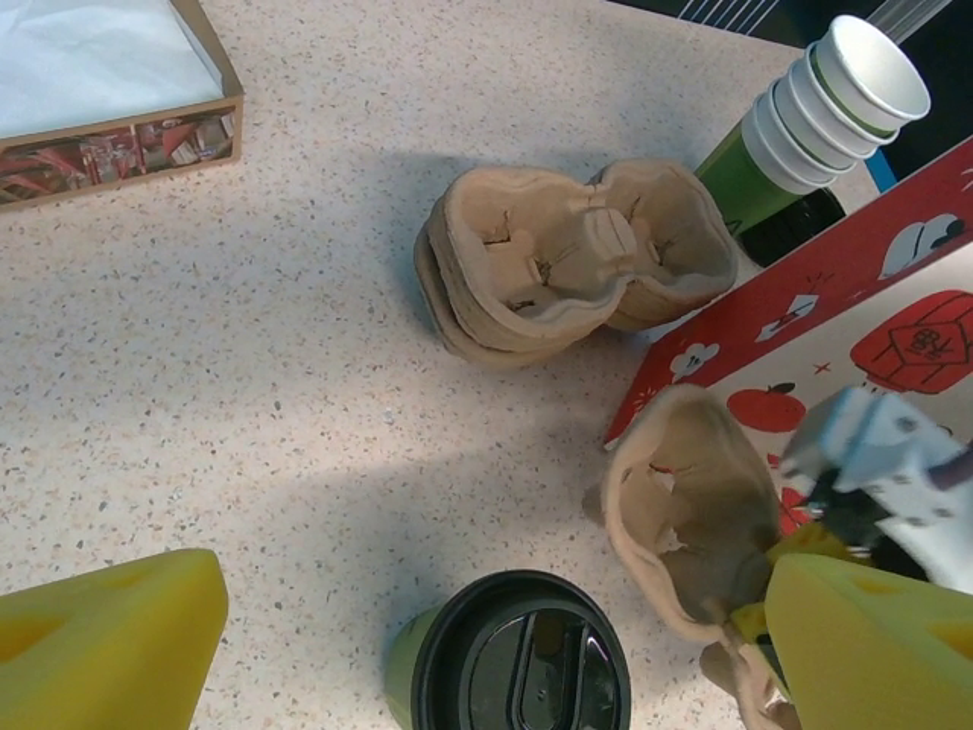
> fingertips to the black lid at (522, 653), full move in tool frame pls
Move the gripper 10 mm right, 119 mm down and 76 mm forward.
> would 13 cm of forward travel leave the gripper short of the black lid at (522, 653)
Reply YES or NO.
NO
